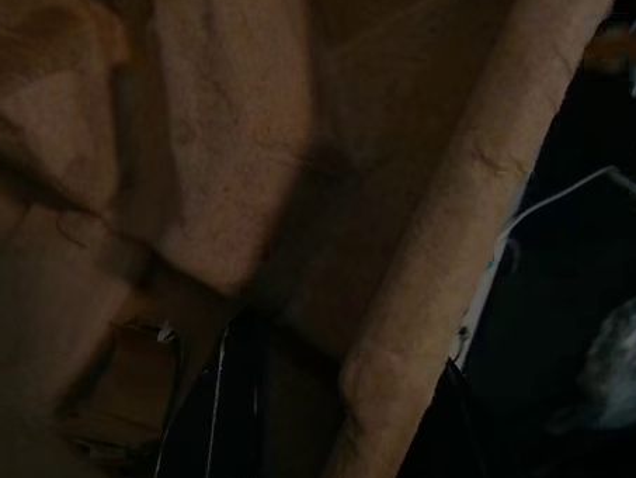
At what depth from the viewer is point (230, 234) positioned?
96mm

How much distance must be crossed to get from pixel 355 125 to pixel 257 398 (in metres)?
0.05

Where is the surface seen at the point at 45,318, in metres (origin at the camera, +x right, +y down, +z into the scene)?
(-0.057, 0.017, 0.115)

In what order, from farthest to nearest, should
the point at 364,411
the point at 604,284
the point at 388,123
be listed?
the point at 604,284 → the point at 388,123 → the point at 364,411

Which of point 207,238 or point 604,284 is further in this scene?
point 604,284

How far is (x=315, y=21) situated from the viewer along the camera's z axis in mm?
106

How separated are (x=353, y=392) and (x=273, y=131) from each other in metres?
0.05

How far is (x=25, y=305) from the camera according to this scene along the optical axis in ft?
0.39

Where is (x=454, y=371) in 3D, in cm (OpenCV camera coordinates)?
(1.7, 1.7, 7.4)

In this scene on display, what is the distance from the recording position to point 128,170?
112mm

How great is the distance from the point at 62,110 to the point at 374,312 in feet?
0.26

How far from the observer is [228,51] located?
0.317 ft

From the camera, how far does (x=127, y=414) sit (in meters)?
0.11

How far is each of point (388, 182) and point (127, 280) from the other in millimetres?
59

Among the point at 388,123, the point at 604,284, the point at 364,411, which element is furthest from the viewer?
the point at 604,284

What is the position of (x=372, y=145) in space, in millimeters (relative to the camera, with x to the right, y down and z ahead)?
(9, -15, 95)

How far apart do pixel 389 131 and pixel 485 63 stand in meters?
0.02

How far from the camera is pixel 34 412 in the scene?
11.1cm

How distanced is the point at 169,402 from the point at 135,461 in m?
0.01

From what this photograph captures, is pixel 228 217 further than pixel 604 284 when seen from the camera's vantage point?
No

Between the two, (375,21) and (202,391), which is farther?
(375,21)

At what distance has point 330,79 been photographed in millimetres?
101

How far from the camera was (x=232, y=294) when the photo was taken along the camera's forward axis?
0.316 ft
